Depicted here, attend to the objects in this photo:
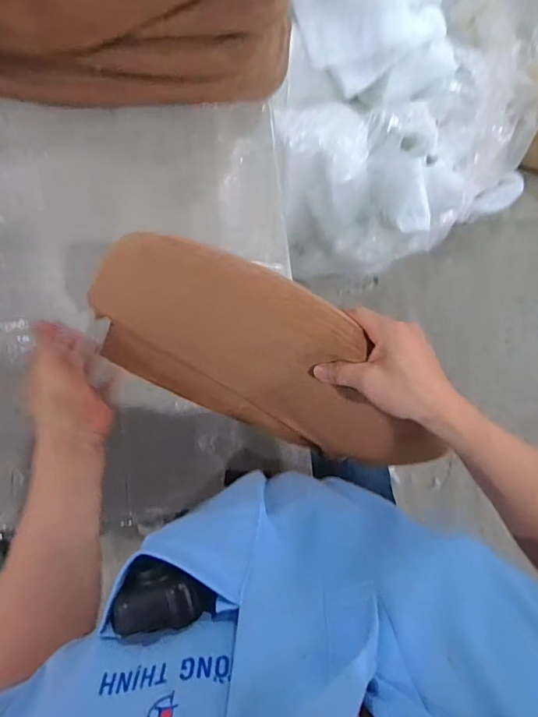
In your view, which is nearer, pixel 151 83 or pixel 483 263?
pixel 151 83

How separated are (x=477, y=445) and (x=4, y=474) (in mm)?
616

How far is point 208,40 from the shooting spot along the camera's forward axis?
65.3 centimetres

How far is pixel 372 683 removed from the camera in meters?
0.211

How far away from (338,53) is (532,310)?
39.29 inches

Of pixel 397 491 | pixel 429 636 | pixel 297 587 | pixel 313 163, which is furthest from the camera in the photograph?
pixel 397 491

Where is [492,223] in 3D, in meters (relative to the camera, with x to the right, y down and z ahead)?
(0.753, -0.456, 1.564)

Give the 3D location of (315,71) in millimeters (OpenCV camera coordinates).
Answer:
(112, -694, 1121)

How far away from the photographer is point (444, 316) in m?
1.504

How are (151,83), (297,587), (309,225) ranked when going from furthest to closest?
1. (309,225)
2. (151,83)
3. (297,587)

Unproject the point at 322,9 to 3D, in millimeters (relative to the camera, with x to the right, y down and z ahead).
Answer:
(129, -841, 1119)

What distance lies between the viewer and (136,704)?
0.221 m

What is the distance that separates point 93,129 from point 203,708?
2.477 ft

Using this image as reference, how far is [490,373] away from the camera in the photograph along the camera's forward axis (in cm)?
147.3

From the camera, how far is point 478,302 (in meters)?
1.513

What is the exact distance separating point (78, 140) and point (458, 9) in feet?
4.320

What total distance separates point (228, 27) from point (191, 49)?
0.060 meters

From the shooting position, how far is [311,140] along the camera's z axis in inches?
41.47

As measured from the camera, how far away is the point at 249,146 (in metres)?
0.734

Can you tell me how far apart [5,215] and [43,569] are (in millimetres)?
528

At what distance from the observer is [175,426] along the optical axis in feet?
2.212

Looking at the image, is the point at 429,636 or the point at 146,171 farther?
the point at 146,171

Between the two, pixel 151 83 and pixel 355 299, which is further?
pixel 355 299
